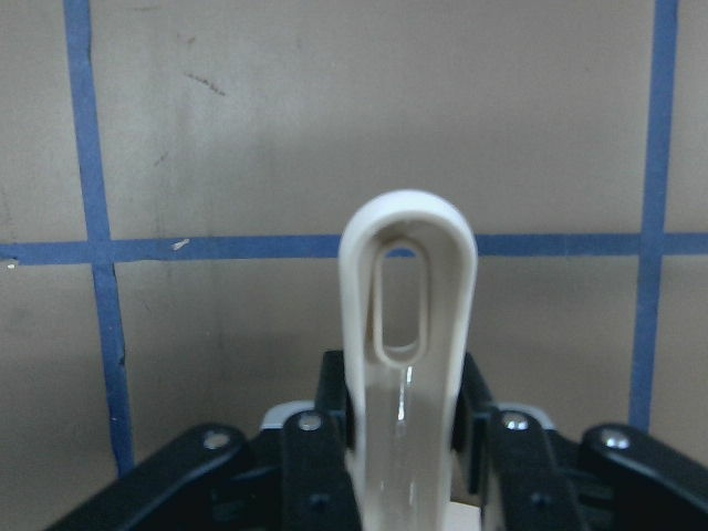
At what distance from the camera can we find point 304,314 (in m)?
0.22

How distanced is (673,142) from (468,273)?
143mm

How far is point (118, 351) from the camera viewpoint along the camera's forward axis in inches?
8.90

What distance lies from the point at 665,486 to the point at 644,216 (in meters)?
0.15

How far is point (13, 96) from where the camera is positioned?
21.6cm

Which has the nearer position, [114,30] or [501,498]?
[501,498]

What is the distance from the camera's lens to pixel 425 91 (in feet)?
0.69

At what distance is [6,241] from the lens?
222 millimetres

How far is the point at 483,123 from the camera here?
8.32 inches

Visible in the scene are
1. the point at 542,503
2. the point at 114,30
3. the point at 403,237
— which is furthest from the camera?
the point at 114,30

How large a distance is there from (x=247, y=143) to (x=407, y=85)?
0.07 meters

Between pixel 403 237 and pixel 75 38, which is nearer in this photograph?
pixel 403 237

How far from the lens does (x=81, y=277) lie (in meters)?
0.22

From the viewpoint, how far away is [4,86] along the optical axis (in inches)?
8.48

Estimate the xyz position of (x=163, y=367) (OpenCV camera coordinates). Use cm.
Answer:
(-8.6, 4.6, 22.6)

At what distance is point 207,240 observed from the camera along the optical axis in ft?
0.72

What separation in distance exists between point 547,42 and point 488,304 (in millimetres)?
110

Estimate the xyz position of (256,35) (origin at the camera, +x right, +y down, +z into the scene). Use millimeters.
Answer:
(-42, -94, 210)

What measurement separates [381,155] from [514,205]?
0.196ft

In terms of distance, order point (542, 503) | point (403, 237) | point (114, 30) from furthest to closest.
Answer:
point (114, 30)
point (403, 237)
point (542, 503)

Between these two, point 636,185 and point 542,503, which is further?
point 636,185

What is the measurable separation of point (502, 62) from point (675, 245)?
10.5cm

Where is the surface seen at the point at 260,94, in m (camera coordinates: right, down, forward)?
(-0.041, -0.070, 0.213)
